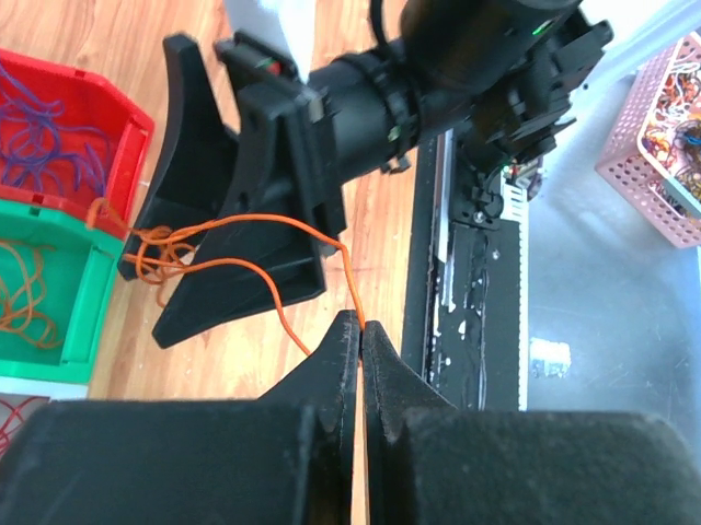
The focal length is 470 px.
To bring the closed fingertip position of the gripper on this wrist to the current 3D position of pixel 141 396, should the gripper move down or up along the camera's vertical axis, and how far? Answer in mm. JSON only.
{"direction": "down", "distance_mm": 97}

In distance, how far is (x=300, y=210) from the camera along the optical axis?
0.199 m

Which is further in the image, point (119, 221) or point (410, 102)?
point (119, 221)

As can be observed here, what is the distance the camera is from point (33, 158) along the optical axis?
1.384 feet

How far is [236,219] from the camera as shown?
0.632 feet

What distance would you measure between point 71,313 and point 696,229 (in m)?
0.769

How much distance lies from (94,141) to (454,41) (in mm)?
383

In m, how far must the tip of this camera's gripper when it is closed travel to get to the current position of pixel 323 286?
0.082

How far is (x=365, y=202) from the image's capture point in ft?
1.770

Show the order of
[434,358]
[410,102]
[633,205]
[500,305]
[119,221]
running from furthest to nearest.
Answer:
[633,205] → [500,305] → [434,358] → [119,221] → [410,102]

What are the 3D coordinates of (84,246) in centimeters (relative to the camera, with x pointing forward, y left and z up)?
(39.3, 21.9, 1.3)

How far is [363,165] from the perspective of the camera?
0.755ft

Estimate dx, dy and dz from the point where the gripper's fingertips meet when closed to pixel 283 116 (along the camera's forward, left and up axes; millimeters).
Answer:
(17, 26, 71)

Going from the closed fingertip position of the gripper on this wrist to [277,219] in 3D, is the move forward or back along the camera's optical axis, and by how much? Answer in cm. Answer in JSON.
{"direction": "forward", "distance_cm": 4.7}

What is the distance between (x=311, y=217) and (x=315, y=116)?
0.043 metres

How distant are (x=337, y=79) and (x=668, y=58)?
708mm

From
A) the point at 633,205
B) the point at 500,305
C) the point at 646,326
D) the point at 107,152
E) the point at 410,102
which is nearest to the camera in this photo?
the point at 410,102

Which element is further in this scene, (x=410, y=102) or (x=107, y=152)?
(x=107, y=152)

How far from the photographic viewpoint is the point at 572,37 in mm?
258

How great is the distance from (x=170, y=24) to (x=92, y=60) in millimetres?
92

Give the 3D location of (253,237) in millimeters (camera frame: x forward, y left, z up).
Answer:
(204, 41, 11)

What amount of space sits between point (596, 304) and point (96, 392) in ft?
1.949

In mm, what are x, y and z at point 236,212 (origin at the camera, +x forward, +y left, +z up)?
(194, 47, 20)

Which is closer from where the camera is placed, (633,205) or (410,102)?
(410,102)

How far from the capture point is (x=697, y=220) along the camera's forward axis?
0.640m

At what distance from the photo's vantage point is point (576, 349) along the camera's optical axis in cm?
59.5

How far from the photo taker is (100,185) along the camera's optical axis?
0.437m
